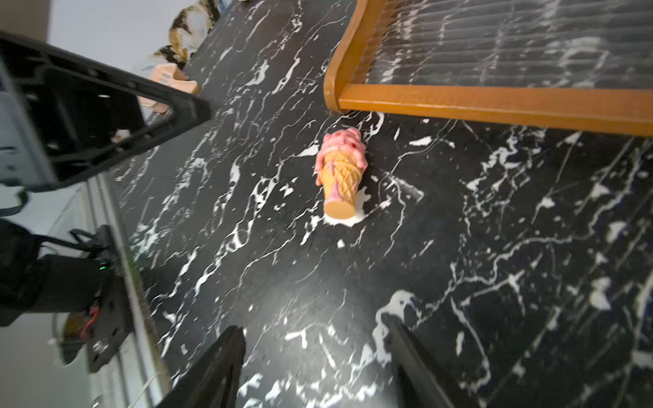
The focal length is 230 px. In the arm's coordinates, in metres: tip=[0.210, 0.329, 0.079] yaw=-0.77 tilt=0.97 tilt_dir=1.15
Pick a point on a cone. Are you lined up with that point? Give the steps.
Cone: at (341, 176)
Going straight down, the gripper lands at: (364, 330)
Offset right in the image ≈ 0.000 m
Offset up in the image ≈ 0.091 m
Image right, in the arm's axes = (cos(yaw), sin(yaw)) = (cos(-0.77), sin(-0.77)) = (0.718, -0.696)
Image up, in the arm's axes = (-sin(yaw), cos(yaw)) = (0.696, 0.718)
Move = offset right × image right + offset up × image up = 0.000 × (0.718, -0.696) + 0.091 × (0.696, 0.718) = (0.063, 0.065) m
New position = tip + move = (0.210, 0.329) + (0.063, 0.065) = (0.273, 0.394) m
Distance to move = √(0.063² + 0.065²) = 0.091 m
Lined up (within 0.02 m)? 0.091 ≥ 0.02, so no
